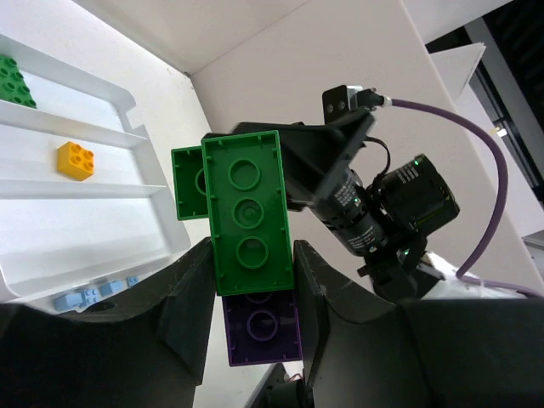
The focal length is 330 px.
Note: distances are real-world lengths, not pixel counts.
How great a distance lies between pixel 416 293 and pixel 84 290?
0.345 m

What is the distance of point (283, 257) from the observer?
0.441ft

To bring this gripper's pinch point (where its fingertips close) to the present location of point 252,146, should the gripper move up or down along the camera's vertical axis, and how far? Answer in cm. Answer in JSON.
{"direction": "up", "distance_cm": 4.2}

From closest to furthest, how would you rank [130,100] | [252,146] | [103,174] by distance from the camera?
[252,146] → [103,174] → [130,100]

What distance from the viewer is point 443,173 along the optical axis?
0.748m

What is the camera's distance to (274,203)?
0.445 feet

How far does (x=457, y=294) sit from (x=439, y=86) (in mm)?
552

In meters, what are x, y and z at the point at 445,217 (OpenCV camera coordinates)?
(0.171, 0.008, 0.328)

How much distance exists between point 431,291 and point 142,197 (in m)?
0.395

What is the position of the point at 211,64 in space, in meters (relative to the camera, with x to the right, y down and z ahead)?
(-0.170, -0.393, 0.900)

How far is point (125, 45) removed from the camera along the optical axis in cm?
62.6

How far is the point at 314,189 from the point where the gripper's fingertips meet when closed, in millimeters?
123

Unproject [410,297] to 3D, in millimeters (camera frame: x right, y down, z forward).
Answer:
(145, 93, 348)

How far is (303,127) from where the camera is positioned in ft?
0.874

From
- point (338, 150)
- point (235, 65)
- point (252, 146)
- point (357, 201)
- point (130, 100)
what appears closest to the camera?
point (252, 146)

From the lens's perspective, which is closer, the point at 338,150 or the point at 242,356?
the point at 242,356

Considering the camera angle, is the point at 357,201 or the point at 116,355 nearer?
the point at 116,355

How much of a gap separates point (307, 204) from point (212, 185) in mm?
169

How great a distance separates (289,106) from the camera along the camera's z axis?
841 mm

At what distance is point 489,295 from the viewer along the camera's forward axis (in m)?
0.390

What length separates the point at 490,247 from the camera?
2.385 feet

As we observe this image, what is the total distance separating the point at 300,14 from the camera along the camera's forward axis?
826 millimetres

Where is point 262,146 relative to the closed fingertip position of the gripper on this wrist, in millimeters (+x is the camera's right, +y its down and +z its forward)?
(1, -42, -12)

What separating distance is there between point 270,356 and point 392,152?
0.723m

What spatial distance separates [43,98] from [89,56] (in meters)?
0.161

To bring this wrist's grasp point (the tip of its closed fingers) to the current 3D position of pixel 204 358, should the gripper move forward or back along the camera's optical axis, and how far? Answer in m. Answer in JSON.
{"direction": "back", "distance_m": 0.037}

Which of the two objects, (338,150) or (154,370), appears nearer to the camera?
(154,370)
